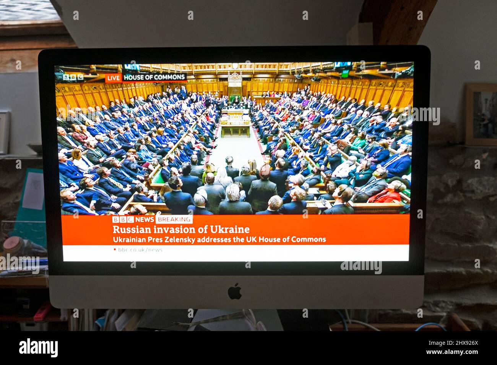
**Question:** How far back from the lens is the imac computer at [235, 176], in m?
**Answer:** 0.706 meters.

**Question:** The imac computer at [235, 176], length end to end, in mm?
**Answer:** 635 millimeters.

